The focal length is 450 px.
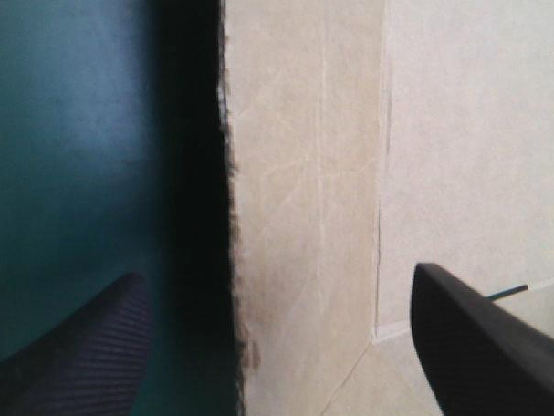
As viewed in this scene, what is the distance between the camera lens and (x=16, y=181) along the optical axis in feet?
0.426

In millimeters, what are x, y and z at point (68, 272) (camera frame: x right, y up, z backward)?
(-65, -20, -143)

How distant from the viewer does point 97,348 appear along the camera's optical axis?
0.090m

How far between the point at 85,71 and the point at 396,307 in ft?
0.553

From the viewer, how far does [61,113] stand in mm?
130

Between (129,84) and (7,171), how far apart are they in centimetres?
4.2

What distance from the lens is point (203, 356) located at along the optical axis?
6.86 inches

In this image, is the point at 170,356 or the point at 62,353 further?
the point at 170,356

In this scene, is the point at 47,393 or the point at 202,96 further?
the point at 202,96

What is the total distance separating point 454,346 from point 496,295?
7.06 inches

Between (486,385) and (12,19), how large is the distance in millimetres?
141

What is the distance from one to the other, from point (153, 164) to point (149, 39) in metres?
0.039

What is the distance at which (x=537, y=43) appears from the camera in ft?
0.717

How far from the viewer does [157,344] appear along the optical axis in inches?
6.45

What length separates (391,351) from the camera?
227 millimetres

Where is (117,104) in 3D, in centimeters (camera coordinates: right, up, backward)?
(-4.9, 3.2, -13.6)

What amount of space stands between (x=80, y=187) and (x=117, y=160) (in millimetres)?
13

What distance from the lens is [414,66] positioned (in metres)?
0.188

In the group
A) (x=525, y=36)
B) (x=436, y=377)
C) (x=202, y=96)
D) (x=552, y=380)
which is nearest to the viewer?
(x=552, y=380)

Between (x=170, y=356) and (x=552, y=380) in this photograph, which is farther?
(x=170, y=356)

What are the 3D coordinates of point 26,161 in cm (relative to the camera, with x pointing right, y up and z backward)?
(-7.2, 1.4, -13.0)

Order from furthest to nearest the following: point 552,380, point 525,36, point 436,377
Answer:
point 525,36 > point 436,377 > point 552,380

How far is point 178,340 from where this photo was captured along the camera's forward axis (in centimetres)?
16.8
